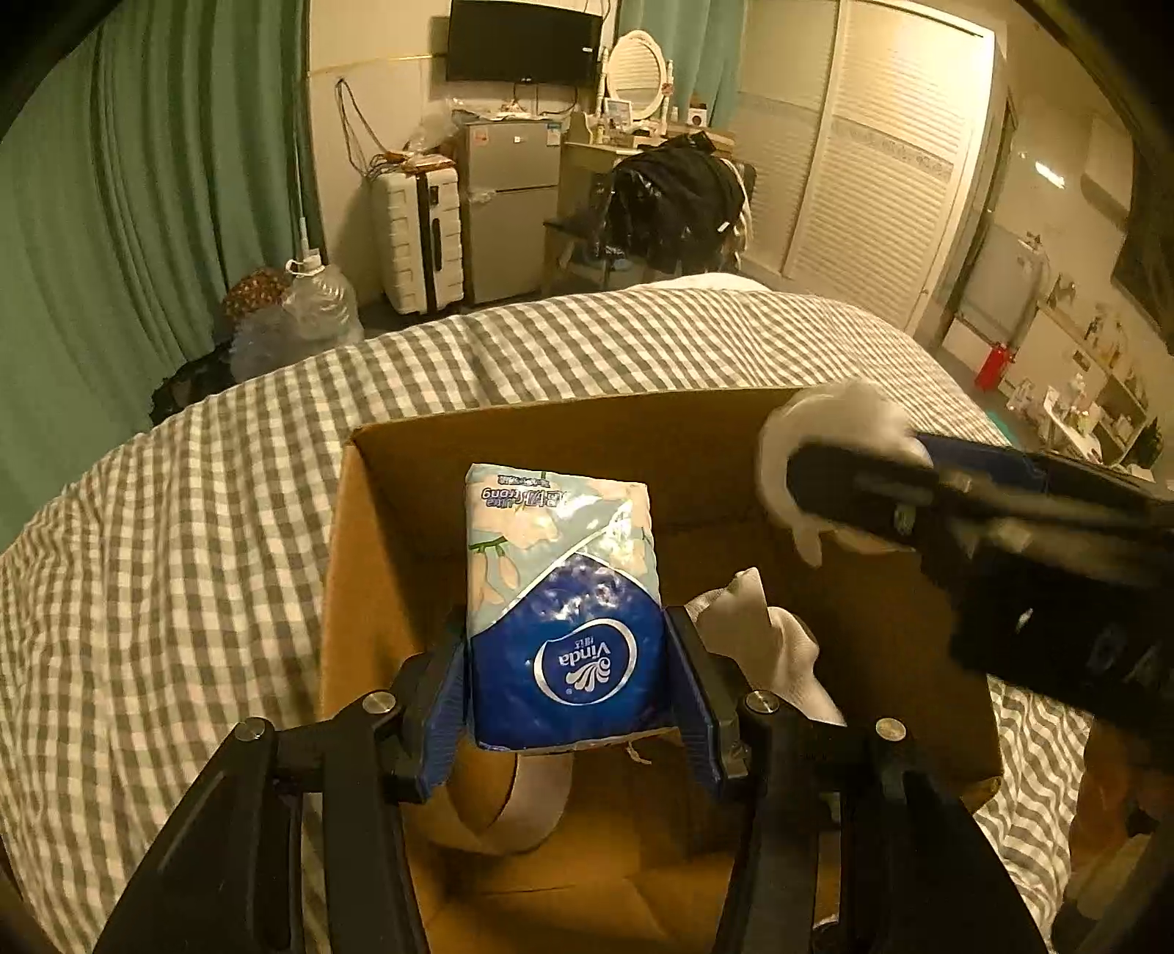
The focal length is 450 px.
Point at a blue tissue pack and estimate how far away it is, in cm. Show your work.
Pixel: (564, 627)
Edge pixels: (467, 610), (659, 598)
Apparent size = √((659 − 467)² + (610 − 598)²) = 192 px
Physical size ≈ 4.6 cm
Distance = focal length × physical size ÷ apparent size = 450 × 4.6 ÷ 192 = 10.8 cm
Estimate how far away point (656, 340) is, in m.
0.37
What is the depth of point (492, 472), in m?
0.11
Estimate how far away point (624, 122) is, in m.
1.42
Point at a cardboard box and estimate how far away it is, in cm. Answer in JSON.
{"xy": [633, 869], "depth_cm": 15.0}
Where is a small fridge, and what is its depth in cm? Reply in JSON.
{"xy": [507, 164], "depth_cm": 127.9}
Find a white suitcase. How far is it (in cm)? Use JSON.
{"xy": [413, 207], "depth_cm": 118.6}
